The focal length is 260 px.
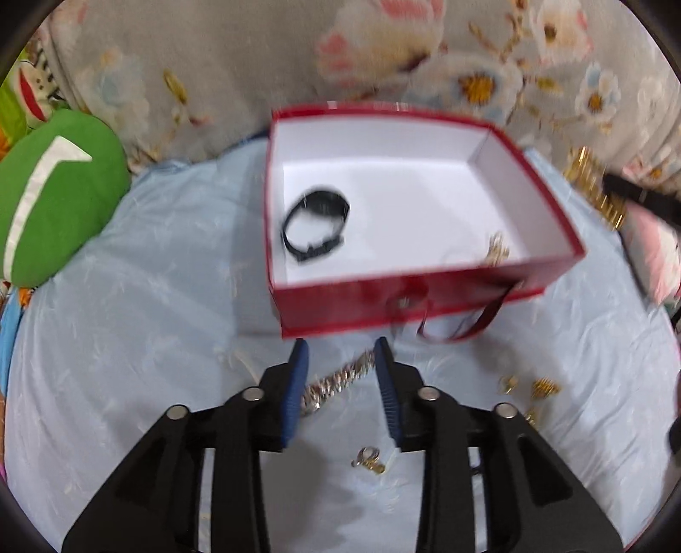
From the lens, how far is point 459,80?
0.295m

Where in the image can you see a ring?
(368,459)

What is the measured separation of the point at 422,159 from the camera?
1.190ft

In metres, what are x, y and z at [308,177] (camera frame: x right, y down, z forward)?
(-0.042, -0.132, 0.330)

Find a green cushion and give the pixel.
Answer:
[55,195]

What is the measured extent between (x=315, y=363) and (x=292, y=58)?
1.250 feet

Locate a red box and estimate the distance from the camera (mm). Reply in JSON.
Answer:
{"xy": [362, 306], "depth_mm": 195}

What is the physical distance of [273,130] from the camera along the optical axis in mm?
249

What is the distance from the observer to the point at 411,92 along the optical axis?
329 mm

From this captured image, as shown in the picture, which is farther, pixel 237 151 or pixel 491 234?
pixel 237 151

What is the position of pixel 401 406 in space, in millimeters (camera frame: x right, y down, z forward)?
(19, 41, 73)

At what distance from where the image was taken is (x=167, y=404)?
0.571 ft

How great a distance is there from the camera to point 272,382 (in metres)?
0.085

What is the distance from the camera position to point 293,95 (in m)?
0.324

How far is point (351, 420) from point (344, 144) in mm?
327

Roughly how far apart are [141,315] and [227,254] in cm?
12.5

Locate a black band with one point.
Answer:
(317, 229)

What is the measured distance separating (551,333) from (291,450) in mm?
309

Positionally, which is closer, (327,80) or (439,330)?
(439,330)

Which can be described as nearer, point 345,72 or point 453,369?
point 453,369

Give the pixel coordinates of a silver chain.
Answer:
(336, 383)

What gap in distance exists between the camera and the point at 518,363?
21.5 centimetres
